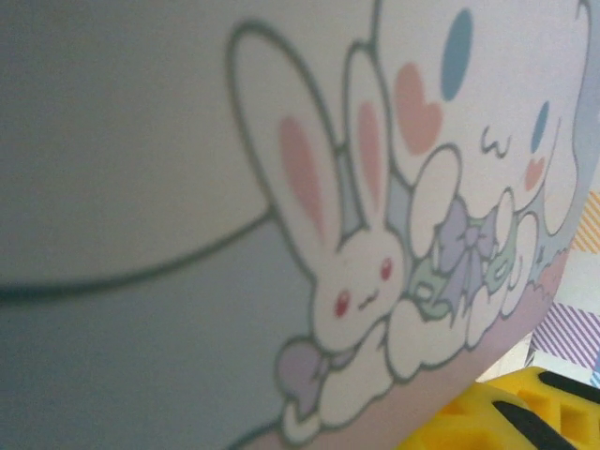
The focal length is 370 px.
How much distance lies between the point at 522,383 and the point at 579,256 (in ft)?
1.774

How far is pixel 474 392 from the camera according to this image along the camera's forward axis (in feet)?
0.215

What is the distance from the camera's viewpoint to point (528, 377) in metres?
0.125

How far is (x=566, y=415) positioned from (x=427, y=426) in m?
0.095

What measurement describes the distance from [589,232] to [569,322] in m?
0.144

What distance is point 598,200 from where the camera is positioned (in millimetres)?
510

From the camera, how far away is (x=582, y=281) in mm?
538

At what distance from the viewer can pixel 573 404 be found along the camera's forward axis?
11.6 centimetres

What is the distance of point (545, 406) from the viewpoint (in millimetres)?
117

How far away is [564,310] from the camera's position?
56.0 cm

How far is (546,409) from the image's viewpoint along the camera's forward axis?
117 millimetres

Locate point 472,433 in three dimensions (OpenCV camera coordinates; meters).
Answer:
(0.028, 0.032, 0.057)

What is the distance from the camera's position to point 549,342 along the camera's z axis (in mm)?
581

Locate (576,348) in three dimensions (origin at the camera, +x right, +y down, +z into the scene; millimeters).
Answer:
(430, 186, 556)

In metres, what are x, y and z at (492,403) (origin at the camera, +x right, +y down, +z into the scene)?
(0.034, 0.030, 0.062)
